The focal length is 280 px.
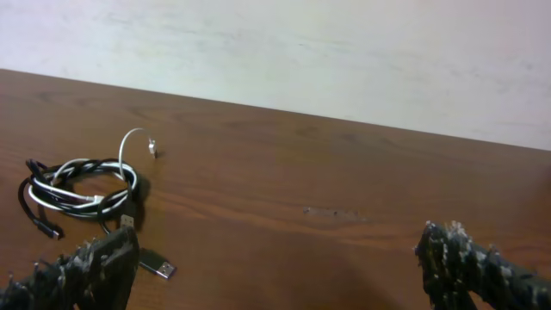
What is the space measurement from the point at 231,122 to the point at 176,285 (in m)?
0.34

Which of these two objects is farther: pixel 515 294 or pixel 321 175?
pixel 321 175

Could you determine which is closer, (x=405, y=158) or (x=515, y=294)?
(x=515, y=294)

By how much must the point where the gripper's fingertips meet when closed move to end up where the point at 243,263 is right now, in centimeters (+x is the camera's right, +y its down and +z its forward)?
(-3.0, 7.5, 18.5)

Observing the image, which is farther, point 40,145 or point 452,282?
point 40,145

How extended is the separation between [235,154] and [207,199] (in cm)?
11.2

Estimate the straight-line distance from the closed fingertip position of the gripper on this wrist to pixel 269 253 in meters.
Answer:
0.21

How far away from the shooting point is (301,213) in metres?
0.35

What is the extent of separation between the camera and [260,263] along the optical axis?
281mm

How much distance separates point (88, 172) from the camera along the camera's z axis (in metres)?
0.36

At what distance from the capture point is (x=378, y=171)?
447 mm

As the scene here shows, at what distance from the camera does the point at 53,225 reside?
0.29 m

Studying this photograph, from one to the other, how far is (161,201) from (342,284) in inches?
8.92

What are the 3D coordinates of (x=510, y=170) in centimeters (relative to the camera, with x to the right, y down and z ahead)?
(42.8, 3.0, 49.9)

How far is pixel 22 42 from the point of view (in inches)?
24.13

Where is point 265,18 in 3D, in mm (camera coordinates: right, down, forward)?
(-14, -258, 531)

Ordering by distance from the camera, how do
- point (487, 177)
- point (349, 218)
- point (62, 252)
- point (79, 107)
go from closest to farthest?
1. point (62, 252)
2. point (349, 218)
3. point (487, 177)
4. point (79, 107)

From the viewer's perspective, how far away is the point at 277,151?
1.538 ft

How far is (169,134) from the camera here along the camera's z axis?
0.48m

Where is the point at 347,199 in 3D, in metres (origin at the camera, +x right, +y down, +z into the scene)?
(0.102, 0.062, 0.381)

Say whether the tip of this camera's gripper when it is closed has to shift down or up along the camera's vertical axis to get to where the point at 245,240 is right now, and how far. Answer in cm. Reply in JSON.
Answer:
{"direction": "down", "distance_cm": 6.0}

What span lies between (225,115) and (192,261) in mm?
340

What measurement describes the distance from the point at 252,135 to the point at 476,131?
0.48 m

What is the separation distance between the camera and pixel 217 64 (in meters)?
0.58

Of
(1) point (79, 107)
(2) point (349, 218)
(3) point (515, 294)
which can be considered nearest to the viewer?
(3) point (515, 294)

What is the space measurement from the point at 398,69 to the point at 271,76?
25.2 cm

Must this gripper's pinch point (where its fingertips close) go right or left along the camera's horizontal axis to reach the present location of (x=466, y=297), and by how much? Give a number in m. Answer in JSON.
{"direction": "right", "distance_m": 0.056}
